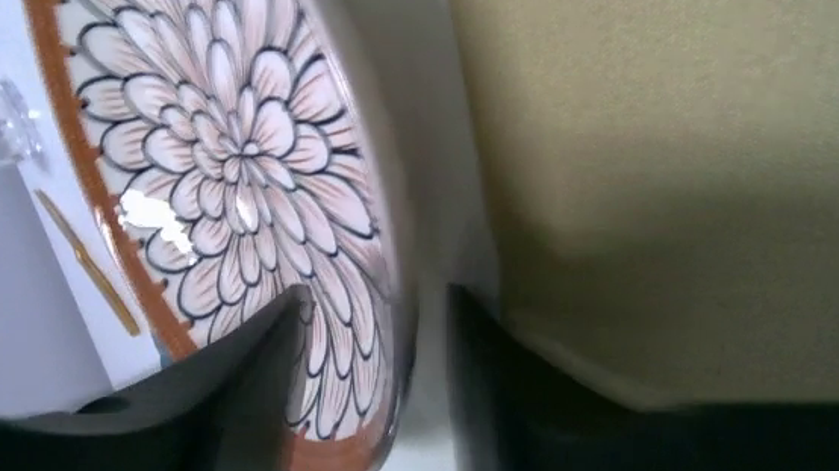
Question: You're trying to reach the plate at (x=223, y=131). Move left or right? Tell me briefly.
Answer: In this image, the plate at (x=223, y=131) sits on the gripper's left.

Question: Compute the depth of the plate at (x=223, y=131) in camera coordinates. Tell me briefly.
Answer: The estimated depth of the plate at (x=223, y=131) from the camera is 19.7 cm.

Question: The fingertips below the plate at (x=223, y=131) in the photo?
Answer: Yes.

